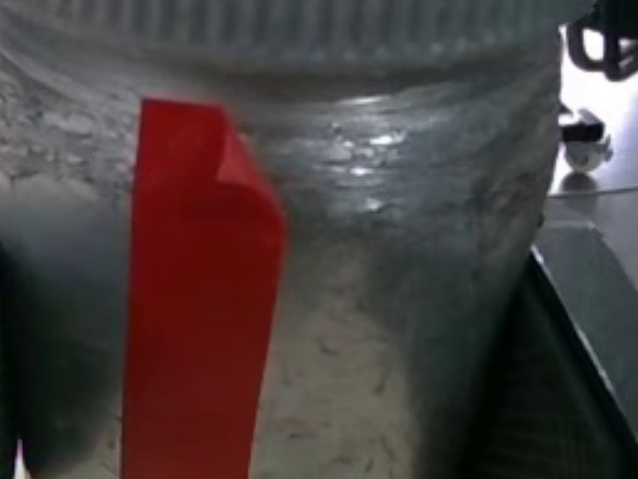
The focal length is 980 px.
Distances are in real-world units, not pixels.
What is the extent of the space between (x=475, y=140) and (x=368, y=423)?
2.2cm

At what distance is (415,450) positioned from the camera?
7.7 cm

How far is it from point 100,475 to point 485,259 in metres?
0.033

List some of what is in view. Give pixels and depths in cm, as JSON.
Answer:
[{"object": "jar", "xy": [224, 348], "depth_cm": 6.5}]

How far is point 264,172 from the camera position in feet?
0.196

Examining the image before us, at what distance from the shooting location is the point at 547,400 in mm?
73

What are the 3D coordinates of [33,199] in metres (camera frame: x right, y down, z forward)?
(-0.019, -0.003, 0.065)

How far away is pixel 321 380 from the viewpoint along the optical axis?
0.223ft

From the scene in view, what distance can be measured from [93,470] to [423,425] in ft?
0.081

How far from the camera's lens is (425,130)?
0.203 feet

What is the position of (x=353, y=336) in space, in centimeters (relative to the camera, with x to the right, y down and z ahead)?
(0.2, 0.6, 6.7)

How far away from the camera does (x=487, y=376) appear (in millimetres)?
80

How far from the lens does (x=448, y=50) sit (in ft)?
0.193

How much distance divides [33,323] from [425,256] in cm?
2.9

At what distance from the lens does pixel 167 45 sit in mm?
56
